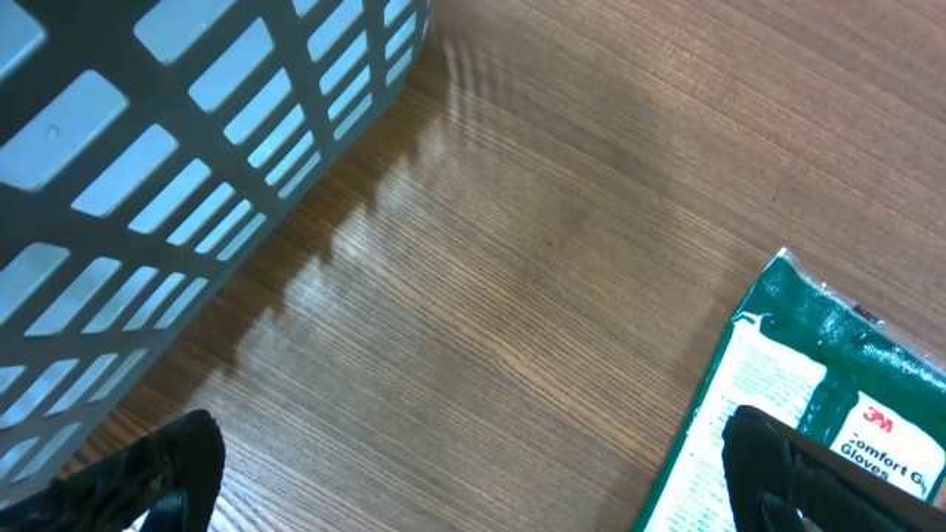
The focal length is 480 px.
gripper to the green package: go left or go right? right
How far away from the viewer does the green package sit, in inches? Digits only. 10.1
